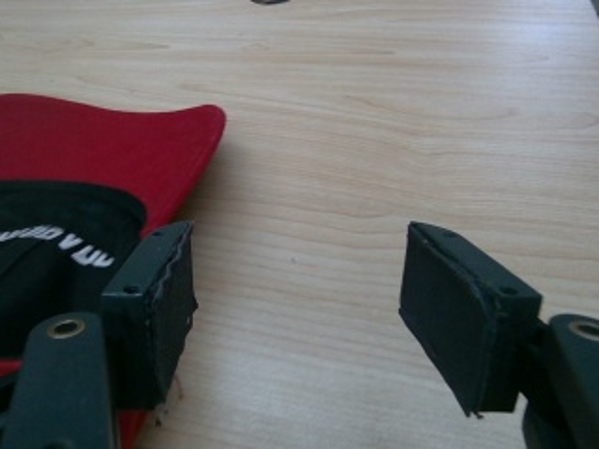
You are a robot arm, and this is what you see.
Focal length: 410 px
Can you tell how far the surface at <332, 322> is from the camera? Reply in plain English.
I'd estimate 6.6 in.

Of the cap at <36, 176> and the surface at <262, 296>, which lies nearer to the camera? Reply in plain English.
Looks like the surface at <262, 296>.

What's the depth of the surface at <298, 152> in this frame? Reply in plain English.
9.2 in.

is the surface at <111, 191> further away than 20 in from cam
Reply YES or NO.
NO.

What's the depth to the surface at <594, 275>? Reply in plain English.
7.0 in or so.

